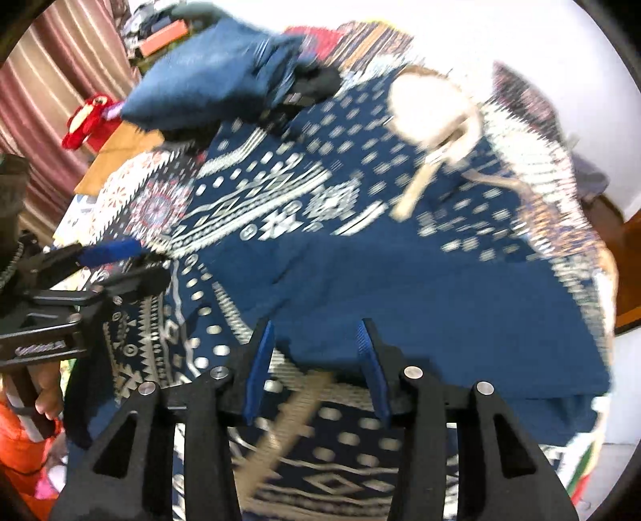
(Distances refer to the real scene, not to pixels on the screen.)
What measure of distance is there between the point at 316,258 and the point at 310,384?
91mm

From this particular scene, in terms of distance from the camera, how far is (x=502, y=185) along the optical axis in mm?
201

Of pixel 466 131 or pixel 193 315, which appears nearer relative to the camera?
pixel 193 315

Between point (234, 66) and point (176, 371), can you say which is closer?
point (176, 371)

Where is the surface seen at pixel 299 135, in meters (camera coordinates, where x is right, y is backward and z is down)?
(-0.015, -0.250, -0.145)

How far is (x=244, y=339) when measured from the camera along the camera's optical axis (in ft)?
0.519

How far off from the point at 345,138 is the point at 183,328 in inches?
9.55

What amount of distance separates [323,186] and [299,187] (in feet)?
0.074

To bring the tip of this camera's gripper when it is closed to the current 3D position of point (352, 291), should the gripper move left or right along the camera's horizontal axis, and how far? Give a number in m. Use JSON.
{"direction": "right", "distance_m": 0.027}

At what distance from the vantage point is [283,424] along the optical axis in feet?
0.399

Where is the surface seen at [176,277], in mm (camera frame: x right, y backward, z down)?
(-122, -198, 11)

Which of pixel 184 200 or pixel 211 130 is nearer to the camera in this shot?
pixel 184 200

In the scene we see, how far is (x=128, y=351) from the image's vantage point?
0.145 metres

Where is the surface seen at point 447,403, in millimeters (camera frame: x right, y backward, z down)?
(43, -62, 45)

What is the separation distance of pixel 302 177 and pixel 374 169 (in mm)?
74

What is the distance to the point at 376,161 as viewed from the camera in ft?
0.771

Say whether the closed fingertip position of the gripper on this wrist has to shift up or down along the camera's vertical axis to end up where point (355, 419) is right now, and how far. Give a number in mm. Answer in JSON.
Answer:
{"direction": "down", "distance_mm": 53}

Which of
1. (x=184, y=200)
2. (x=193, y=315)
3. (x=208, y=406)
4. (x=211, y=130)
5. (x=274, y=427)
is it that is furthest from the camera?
(x=211, y=130)

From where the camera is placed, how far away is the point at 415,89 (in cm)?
24.9

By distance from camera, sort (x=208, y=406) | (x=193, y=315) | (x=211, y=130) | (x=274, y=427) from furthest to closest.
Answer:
(x=211, y=130) > (x=193, y=315) > (x=274, y=427) > (x=208, y=406)

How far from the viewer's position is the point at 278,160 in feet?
0.797

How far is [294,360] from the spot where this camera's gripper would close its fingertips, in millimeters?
35

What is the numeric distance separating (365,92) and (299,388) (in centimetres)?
33.3

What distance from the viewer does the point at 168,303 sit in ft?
0.596

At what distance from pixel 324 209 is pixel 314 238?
0.125 ft

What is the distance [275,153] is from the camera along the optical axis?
0.246 metres

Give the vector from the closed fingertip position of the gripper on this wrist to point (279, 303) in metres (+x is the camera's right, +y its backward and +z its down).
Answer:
(-0.026, -0.049, -0.009)
